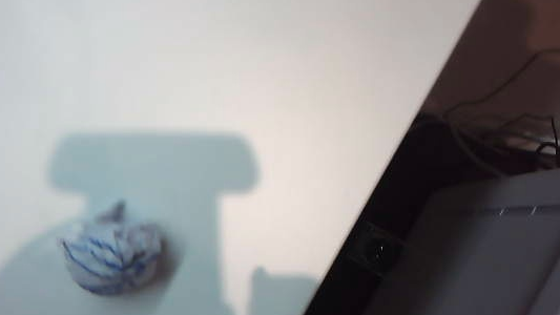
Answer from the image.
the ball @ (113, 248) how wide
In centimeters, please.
3.9 cm.
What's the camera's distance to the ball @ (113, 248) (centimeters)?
18.6 cm.
